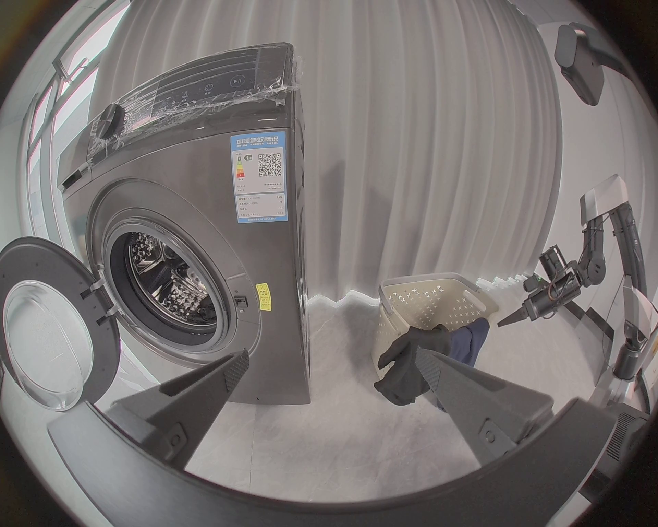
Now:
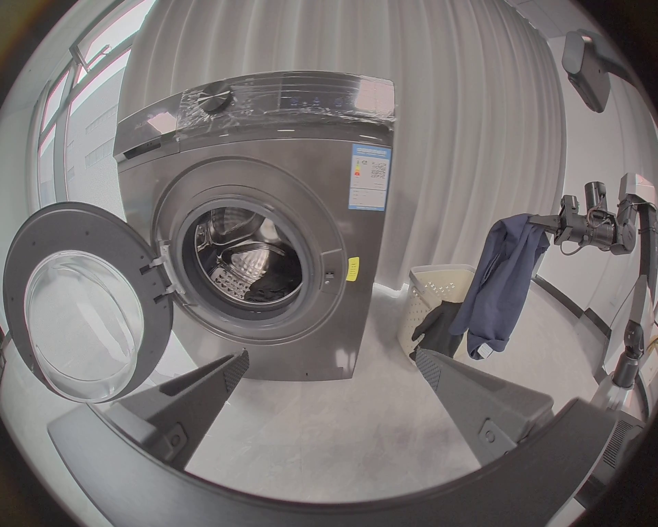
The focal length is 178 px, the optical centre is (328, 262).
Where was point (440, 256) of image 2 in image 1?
[423, 260]
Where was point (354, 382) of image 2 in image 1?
[313, 407]
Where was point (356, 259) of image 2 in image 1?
[264, 286]
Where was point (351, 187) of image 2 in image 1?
[236, 194]
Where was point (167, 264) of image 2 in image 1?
[106, 287]
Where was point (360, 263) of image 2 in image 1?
[270, 290]
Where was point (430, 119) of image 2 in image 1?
[402, 106]
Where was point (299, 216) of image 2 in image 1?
[192, 236]
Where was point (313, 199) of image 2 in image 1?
[199, 216]
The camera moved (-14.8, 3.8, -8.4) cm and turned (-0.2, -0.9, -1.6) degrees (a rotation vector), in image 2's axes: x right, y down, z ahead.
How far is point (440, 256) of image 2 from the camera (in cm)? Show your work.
Match in image 1: (423, 260)
Lens distortion: too large to triangulate
Depth by eye ≈ 98.6 cm
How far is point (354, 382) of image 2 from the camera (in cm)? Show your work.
Match in image 1: (313, 407)
Lens distortion: too large to triangulate
Depth by eye ≈ 57.8 cm
